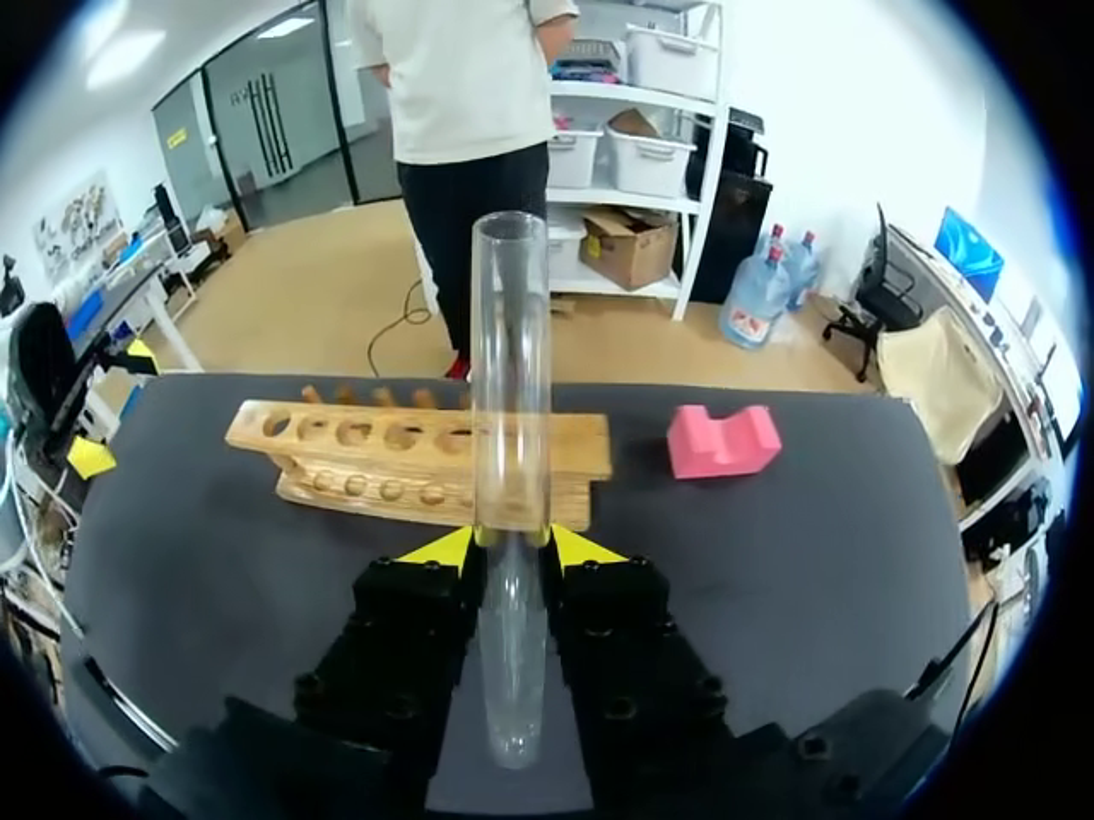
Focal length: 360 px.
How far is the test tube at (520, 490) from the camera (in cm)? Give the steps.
Actual span ~ 2.0 cm
Edge pixels: (476, 490), (549, 490)
Span in the image = 549 - 476 = 73 px
Distance from the camera = focal length * actual span / span in the image = 360 * 2.0 / 73 = 9.9 cm
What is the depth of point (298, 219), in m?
2.80
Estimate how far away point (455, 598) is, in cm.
7.0
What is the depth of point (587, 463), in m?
0.17
